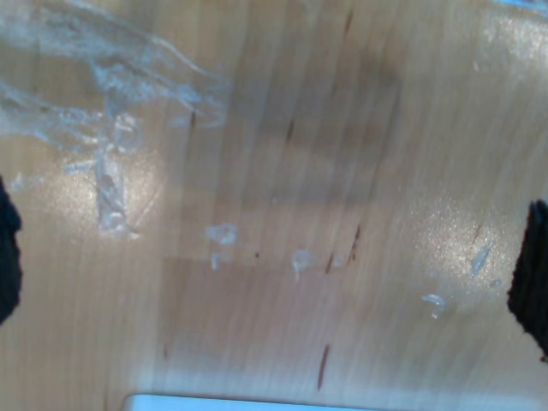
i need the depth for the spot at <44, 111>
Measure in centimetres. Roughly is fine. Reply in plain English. Looks like 11 cm.
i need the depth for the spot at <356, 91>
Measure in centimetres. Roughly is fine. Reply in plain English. Looks like 11 cm.
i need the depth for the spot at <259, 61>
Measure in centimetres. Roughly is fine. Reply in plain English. Looks like 10 cm.
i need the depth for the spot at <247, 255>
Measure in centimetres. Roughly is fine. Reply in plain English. Looks like 12 cm.
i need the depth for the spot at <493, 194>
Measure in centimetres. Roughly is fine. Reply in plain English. Looks like 12 cm.
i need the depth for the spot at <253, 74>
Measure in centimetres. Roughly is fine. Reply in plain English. Looks like 10 cm.
